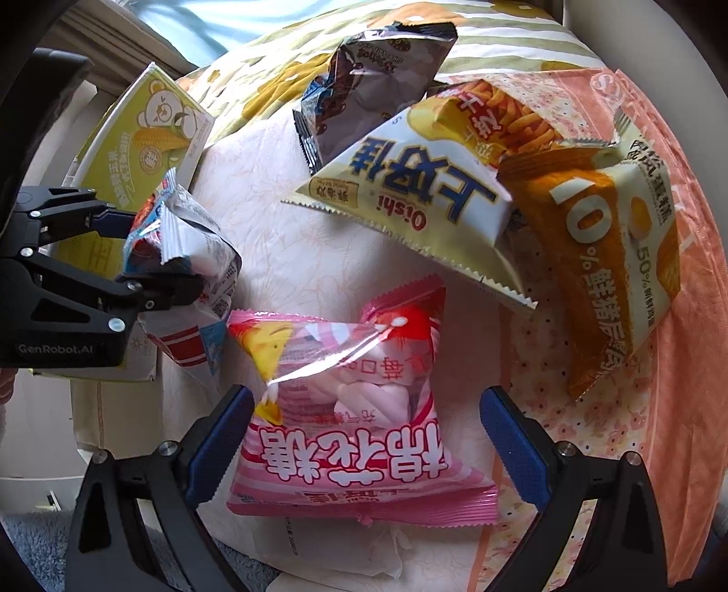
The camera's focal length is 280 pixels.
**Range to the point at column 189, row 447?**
7 cm

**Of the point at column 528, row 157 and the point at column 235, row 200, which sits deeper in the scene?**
the point at column 235, row 200

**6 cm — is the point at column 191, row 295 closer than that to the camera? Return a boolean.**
false

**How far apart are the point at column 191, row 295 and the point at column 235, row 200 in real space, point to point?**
12 cm

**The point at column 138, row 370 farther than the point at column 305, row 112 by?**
2 cm

